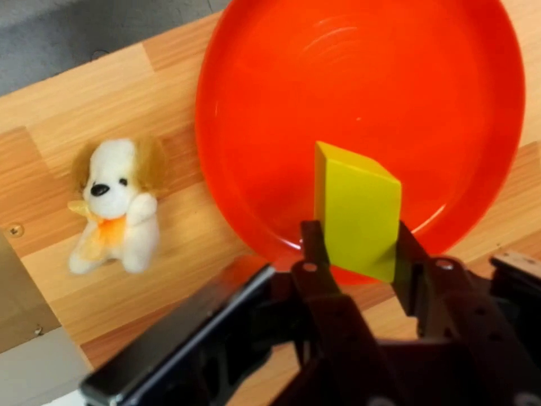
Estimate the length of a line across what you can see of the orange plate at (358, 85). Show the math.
Real size ≈ 17.1 cm
Edge pixels: (195, 131), (521, 131)
Size in the image = 521 - 195 = 326 px
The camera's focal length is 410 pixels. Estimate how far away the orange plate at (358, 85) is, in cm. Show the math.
Depth = focal length · real size / size in the image = 410 · 17.1 / 326 = 21.5 cm
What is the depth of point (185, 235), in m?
0.234
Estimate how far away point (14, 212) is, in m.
0.217
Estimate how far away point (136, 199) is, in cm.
19.5
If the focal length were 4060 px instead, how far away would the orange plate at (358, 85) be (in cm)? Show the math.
Depth = focal length · real size / size in the image = 4060 · 17.1 / 326 = 213.0 cm
